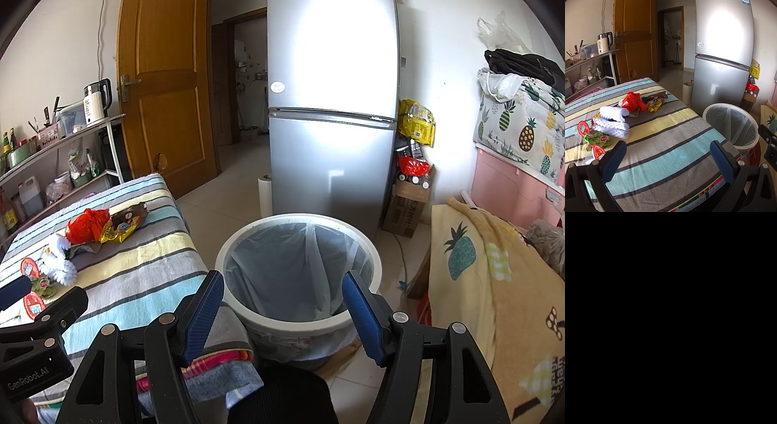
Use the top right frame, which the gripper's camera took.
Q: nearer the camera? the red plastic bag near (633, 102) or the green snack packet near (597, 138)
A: The green snack packet
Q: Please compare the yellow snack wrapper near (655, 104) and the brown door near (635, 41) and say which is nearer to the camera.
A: The yellow snack wrapper
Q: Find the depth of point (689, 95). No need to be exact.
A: Roughly 1172 millimetres
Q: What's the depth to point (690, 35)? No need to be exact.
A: Roughly 2064 millimetres
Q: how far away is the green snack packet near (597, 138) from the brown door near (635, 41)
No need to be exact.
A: Roughly 1430 millimetres
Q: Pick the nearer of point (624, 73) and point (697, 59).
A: Point (697, 59)
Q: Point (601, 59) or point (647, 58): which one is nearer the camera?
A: Point (601, 59)
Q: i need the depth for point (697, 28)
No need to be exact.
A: Roughly 626 millimetres
